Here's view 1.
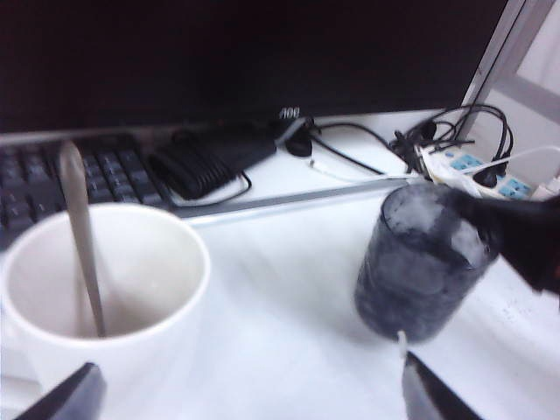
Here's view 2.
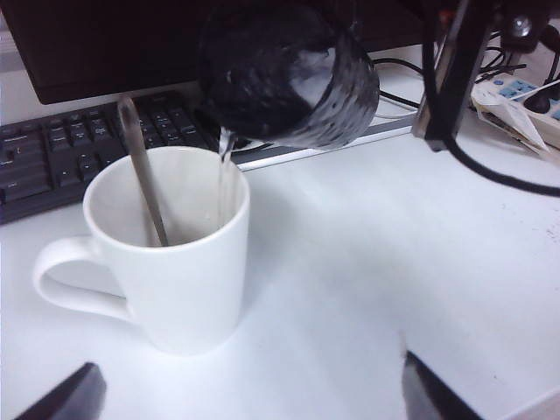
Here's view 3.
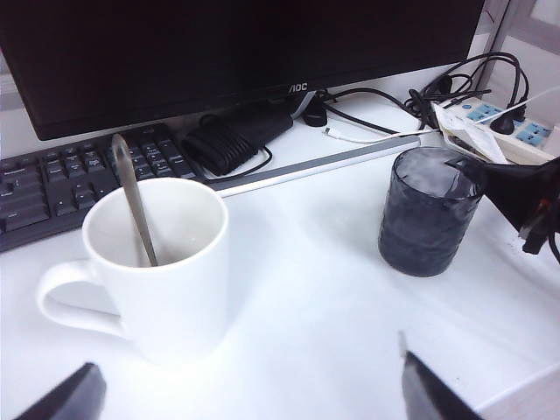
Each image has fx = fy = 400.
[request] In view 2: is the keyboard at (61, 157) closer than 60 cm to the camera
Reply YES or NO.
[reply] YES
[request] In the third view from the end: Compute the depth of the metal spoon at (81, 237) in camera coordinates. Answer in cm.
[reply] That's 19.6 cm.
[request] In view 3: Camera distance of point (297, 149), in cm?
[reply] Point (297, 149) sits about 53.3 cm away.
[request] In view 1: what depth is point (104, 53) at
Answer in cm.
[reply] Around 29.8 cm.
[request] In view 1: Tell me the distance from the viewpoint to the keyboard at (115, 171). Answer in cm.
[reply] I'd estimate 38.1 cm.
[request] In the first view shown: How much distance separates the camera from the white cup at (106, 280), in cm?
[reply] About 22.4 cm.
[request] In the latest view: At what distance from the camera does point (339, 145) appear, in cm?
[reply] 54.6 cm from the camera.
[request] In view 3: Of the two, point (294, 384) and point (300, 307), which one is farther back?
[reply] Point (300, 307).
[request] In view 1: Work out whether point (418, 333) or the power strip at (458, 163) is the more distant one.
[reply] The power strip at (458, 163) is more distant.
